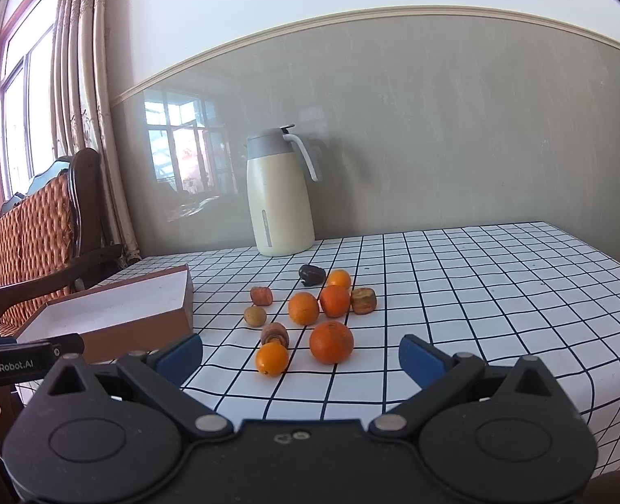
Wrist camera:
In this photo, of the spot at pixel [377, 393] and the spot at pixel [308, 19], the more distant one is the spot at pixel [308, 19].
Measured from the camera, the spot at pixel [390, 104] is 0.639 m away.
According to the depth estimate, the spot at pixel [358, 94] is 0.649 m from the camera.
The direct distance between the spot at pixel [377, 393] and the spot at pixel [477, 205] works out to 0.598 m.
